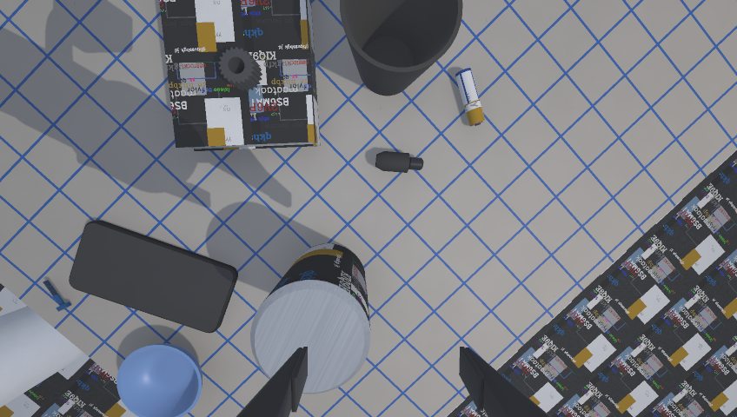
From the lens, the spot at [727, 348] is about 119.4 centimeters away.
The photo places the gear at [235, 65] at a depth of 21.8 centimeters.
Checking the can at [316, 318] against the book at [227, 105], the one with less depth is the can.
The depth of the plug at [397, 162] is 24.7 centimeters.
